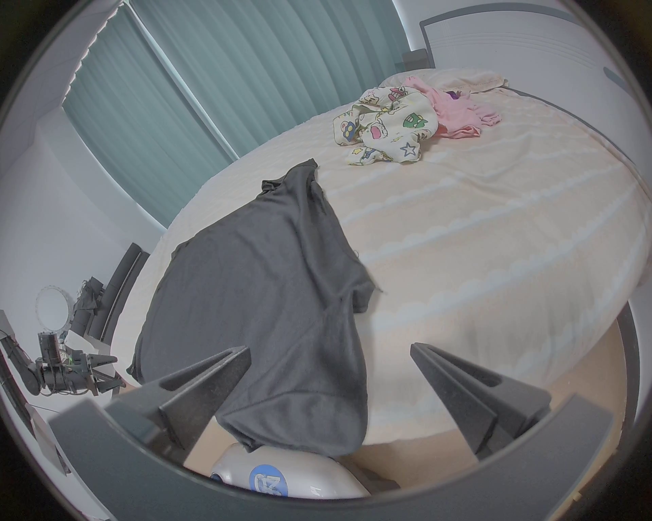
the point at (464,185) to the point at (339,358) dist (inches)	10.2
the point at (446,211) to the point at (294,262) dist (inches)	7.9
the point at (407,363) to the point at (178,356) dist (inches)	13.0
the point at (446,211) z distance from camera (inches)	7.2
the point at (178,356) z-depth (inches)	8.4
nearest pick (the point at (464,185), the point at (407,363))	point at (407,363)
the point at (448,308) z-depth (inches)	5.1
